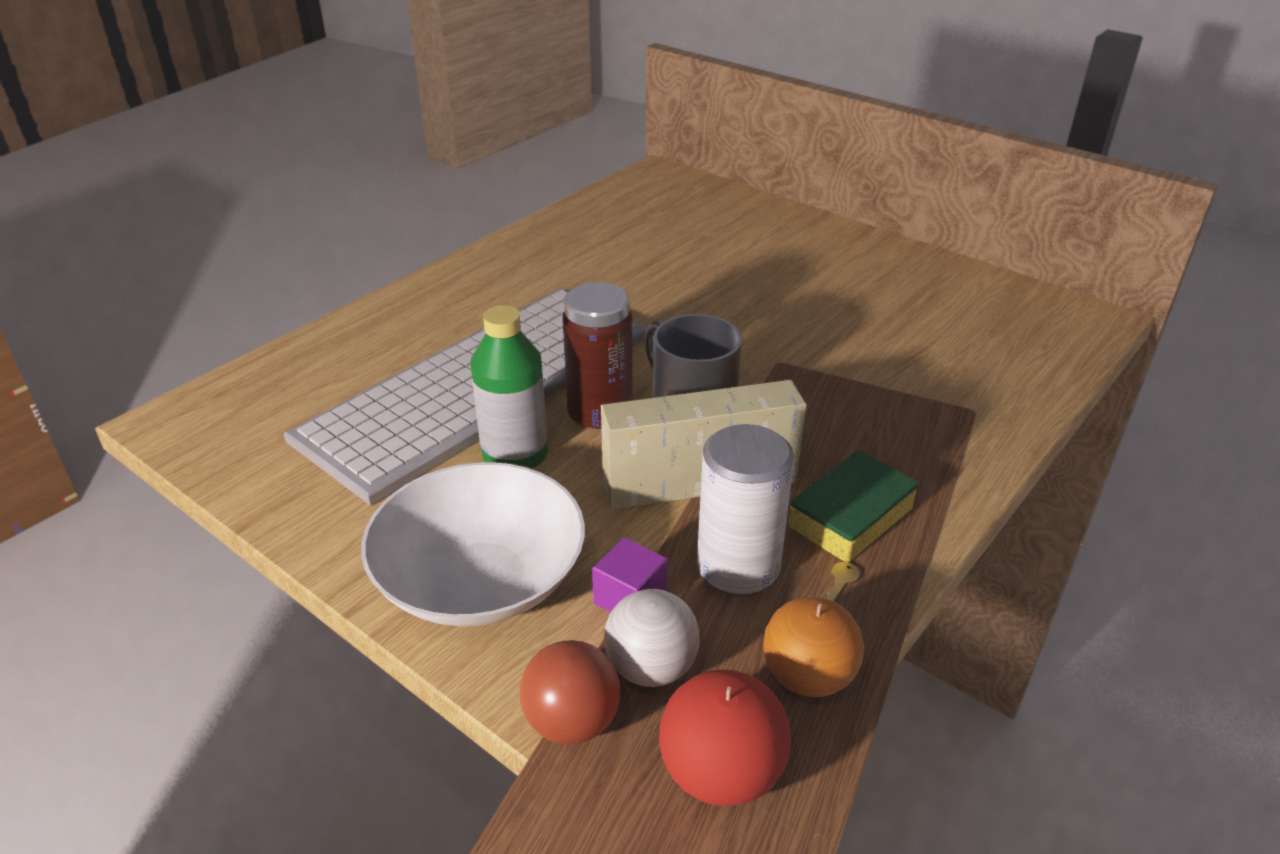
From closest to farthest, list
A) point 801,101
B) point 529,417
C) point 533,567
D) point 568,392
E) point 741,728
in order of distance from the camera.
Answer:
point 741,728
point 533,567
point 529,417
point 568,392
point 801,101

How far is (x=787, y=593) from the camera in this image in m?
0.772

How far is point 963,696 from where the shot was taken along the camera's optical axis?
157.0 centimetres

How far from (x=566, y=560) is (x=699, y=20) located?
2.982 meters

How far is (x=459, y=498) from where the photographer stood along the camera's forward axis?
2.697 feet

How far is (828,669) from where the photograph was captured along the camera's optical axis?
65.8 centimetres

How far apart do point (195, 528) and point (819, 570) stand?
4.775 ft

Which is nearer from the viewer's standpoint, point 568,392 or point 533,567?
point 533,567

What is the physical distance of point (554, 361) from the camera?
0.997m

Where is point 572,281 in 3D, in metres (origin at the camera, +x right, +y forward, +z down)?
(-0.079, 1.158, -0.169)

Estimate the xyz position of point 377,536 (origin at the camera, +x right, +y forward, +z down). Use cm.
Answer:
(-20.3, 76.8, 8.5)

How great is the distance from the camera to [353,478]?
2.822 ft

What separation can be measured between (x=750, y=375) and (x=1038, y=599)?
65.6 cm

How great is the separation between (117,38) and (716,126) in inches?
118.14

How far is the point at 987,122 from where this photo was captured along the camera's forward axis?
3.046 meters

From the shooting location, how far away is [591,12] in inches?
139.30

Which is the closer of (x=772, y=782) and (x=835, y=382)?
(x=772, y=782)
